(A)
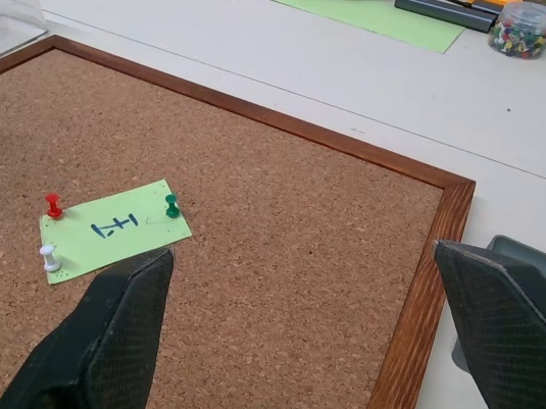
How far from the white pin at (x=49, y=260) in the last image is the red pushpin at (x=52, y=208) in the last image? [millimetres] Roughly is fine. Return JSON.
{"estimate_mm": 37}
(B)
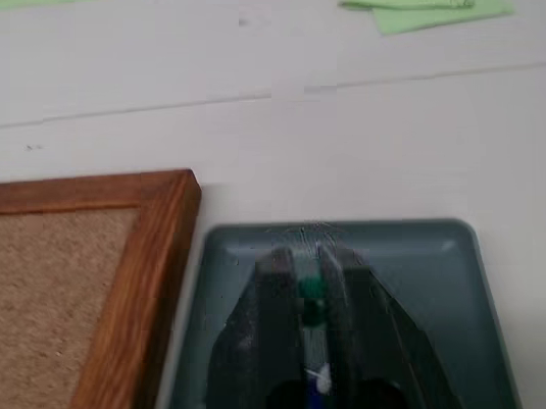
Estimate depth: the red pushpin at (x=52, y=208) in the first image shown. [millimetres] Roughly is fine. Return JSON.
{"estimate_mm": 220}
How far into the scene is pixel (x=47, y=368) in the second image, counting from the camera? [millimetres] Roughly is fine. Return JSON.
{"estimate_mm": 121}
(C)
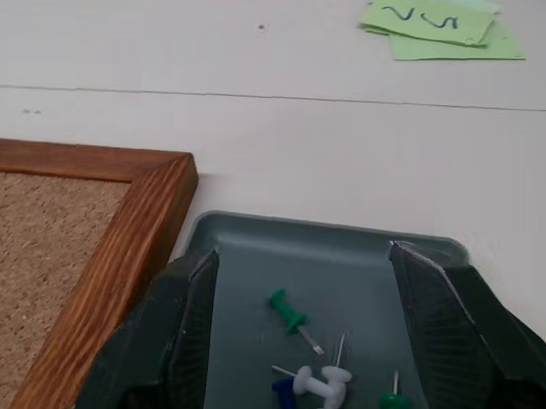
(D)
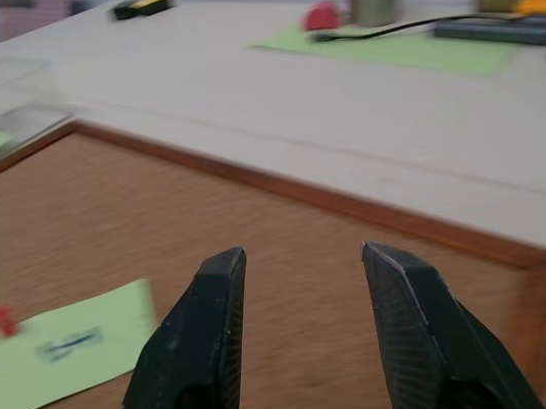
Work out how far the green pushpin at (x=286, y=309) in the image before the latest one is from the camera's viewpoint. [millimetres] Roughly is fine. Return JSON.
{"estimate_mm": 132}
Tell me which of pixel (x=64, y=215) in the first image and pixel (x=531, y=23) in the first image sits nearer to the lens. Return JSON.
{"estimate": "pixel (x=64, y=215) in the first image"}
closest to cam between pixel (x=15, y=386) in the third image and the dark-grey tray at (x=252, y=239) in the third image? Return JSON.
{"estimate": "pixel (x=15, y=386) in the third image"}
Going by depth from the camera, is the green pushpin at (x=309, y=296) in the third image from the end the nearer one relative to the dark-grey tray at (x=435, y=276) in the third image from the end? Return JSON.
{"estimate": true}
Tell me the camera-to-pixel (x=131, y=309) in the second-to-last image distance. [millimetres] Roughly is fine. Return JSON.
{"estimate_mm": 123}
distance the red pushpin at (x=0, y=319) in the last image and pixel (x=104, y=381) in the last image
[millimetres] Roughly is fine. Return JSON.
{"estimate_mm": 73}
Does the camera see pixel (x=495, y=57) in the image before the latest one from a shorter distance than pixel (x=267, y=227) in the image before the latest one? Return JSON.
{"estimate": false}
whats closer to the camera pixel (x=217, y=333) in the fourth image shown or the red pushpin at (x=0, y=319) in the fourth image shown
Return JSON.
{"estimate": "pixel (x=217, y=333) in the fourth image shown"}
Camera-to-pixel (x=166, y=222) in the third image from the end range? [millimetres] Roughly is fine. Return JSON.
{"estimate_mm": 153}
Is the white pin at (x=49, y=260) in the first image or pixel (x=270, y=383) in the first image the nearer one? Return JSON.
{"estimate": "pixel (x=270, y=383) in the first image"}
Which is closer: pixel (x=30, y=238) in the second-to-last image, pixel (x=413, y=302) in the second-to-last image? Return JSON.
{"estimate": "pixel (x=413, y=302) in the second-to-last image"}
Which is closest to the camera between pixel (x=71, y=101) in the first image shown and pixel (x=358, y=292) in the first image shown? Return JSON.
{"estimate": "pixel (x=358, y=292) in the first image shown"}
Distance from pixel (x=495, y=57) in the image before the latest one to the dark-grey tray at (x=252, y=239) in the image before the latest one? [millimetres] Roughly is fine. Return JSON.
{"estimate_mm": 198}
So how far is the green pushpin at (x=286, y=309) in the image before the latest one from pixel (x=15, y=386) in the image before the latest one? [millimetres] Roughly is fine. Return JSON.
{"estimate_mm": 80}
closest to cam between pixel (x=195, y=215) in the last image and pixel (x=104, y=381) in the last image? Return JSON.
{"estimate": "pixel (x=104, y=381) in the last image"}
